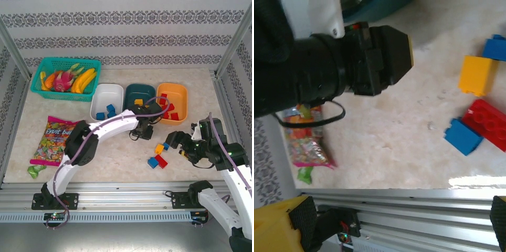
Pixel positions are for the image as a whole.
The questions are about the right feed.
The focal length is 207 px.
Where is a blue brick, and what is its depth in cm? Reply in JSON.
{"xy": [502, 47], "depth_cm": 21.0}
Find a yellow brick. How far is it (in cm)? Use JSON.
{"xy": [476, 75], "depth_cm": 23.2}
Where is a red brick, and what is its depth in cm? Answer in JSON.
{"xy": [493, 124], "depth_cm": 23.8}
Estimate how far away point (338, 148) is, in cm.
50.8
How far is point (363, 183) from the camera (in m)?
0.47
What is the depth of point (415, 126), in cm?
34.1
